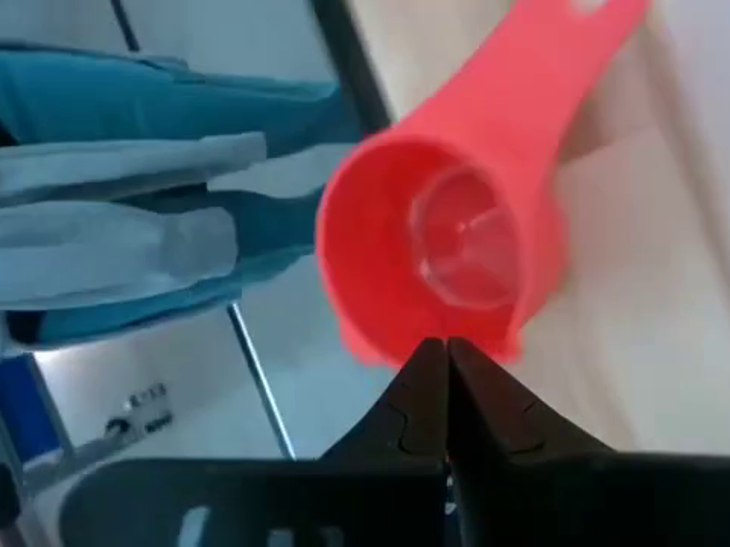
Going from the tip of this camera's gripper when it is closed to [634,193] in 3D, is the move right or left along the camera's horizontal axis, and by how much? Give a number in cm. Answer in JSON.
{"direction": "right", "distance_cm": 7.6}

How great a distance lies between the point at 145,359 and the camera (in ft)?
3.83

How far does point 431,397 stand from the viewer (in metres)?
0.08

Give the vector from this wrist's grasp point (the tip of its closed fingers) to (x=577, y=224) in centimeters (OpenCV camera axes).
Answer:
(6.2, -3.7, 7.0)

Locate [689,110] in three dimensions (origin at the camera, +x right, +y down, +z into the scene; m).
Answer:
(0.101, -0.051, 0.147)

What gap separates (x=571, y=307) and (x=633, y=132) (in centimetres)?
6.8

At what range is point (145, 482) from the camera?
0.04 metres

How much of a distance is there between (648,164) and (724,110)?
0.083 ft

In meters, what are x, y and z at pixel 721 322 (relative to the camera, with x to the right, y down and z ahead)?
(0.118, 0.016, 0.156)

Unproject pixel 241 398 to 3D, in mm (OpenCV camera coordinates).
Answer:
(-247, 252, 1004)

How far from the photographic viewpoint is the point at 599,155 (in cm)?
16.7

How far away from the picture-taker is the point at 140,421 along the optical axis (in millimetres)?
1158

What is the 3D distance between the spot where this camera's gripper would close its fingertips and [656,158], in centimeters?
10.8

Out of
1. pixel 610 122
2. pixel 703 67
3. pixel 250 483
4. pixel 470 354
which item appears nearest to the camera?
pixel 250 483

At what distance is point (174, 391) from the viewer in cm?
112.9

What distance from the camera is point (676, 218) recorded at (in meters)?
0.16

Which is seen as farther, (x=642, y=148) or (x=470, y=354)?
(x=642, y=148)

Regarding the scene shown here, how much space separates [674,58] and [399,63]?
0.347 ft

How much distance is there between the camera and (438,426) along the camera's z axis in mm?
67

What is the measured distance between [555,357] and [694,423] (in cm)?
5.3

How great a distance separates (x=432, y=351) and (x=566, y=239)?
0.360ft

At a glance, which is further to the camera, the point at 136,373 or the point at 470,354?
the point at 136,373

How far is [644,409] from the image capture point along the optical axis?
7.09 inches

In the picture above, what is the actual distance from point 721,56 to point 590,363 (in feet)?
0.37

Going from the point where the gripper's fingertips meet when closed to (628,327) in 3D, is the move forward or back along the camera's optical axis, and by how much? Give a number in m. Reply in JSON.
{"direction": "forward", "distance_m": 0.068}

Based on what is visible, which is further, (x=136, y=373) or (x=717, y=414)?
(x=136, y=373)

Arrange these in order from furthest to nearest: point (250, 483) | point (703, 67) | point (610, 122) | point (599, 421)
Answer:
point (599, 421)
point (610, 122)
point (703, 67)
point (250, 483)
